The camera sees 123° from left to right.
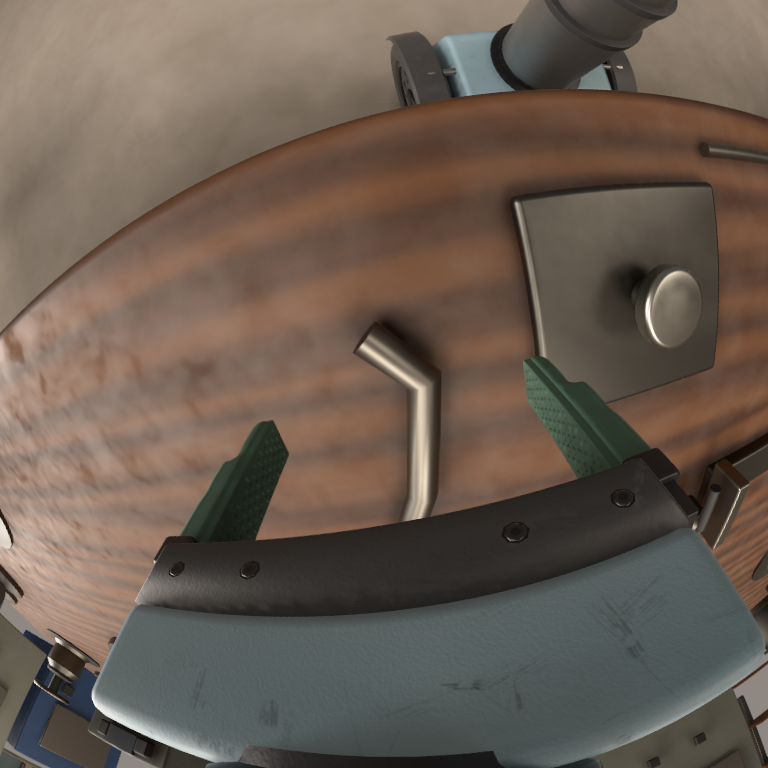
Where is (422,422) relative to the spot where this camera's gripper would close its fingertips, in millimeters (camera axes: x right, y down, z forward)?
(17, 12, 66)

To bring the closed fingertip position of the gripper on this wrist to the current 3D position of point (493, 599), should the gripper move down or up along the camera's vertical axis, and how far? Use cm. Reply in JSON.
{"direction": "down", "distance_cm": 2.0}

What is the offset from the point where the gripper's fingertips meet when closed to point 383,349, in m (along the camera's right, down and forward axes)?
(-0.007, -0.031, 0.047)

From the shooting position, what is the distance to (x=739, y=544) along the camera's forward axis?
0.344m

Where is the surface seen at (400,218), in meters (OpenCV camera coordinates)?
(0.009, -0.094, 0.189)

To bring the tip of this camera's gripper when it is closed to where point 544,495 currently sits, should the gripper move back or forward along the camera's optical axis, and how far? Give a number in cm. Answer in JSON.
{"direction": "back", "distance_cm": 9.3}

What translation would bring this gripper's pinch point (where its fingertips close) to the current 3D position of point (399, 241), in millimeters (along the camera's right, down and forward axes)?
(3, -94, 43)

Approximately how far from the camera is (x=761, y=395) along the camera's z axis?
229mm

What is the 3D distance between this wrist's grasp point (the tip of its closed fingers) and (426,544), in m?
0.096

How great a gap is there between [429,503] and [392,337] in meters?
0.125

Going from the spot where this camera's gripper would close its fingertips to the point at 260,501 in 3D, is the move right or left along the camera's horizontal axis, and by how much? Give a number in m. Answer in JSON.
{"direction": "left", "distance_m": 0.053}

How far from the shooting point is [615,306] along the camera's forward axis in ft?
0.628

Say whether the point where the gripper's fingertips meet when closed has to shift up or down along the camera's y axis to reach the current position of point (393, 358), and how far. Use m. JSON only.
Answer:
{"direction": "up", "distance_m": 0.026}

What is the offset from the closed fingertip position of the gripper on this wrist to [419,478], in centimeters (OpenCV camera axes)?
(1.8, 5.3, 8.5)

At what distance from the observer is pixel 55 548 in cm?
37.5

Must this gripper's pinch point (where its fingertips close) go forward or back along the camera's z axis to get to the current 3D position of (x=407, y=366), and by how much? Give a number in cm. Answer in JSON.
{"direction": "forward", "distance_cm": 5.1}

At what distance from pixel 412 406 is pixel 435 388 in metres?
0.018

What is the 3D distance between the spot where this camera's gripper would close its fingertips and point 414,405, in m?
0.065

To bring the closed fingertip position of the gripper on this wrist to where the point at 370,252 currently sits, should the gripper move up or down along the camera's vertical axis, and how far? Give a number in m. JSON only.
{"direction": "up", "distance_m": 0.088}

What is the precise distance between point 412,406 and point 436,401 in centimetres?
1.5
